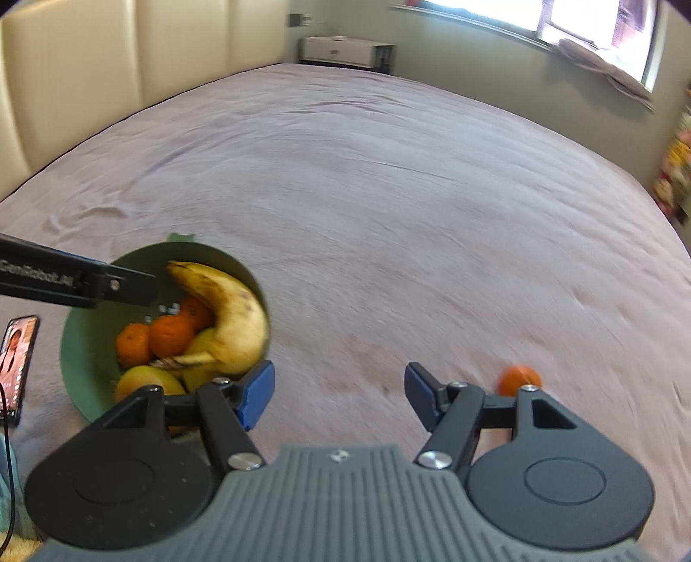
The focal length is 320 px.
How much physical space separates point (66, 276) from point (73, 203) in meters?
0.59

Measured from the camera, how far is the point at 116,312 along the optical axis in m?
0.28

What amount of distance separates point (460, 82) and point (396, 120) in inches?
54.38

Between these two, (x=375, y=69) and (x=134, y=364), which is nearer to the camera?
(x=134, y=364)

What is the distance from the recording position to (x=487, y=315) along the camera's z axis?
36.0cm

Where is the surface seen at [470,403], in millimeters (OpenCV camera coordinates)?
(36, 31, 83)

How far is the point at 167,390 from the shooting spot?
0.23m

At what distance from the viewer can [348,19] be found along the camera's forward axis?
163.7 centimetres

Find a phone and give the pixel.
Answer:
[15,355]

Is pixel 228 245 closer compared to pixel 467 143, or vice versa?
pixel 228 245

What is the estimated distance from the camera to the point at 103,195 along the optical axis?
0.48 meters

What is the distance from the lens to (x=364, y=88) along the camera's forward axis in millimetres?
1034

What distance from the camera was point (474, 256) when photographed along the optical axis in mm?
432

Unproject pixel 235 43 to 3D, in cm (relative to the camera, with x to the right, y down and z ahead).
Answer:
(-46.0, -107.6, 104.2)

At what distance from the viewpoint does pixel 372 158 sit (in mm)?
613

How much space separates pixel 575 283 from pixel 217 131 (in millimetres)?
814

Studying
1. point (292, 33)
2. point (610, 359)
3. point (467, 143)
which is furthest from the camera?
point (292, 33)

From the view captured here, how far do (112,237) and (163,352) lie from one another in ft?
0.90
